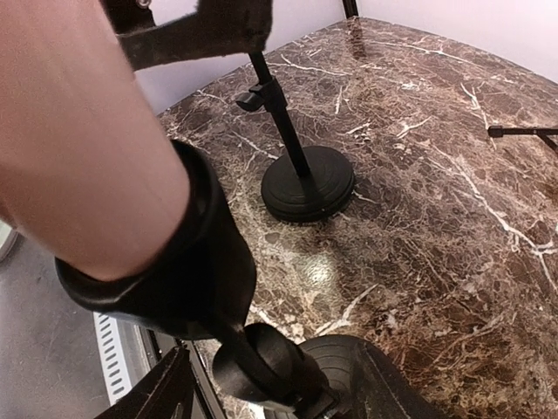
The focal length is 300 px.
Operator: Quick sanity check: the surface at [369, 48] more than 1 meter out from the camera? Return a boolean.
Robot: False
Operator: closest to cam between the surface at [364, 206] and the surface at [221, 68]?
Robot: The surface at [364, 206].
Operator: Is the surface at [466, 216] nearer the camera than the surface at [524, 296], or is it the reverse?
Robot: The surface at [524, 296].
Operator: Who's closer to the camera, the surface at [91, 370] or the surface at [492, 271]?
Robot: The surface at [492, 271].
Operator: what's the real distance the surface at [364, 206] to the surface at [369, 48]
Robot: 0.434 meters.
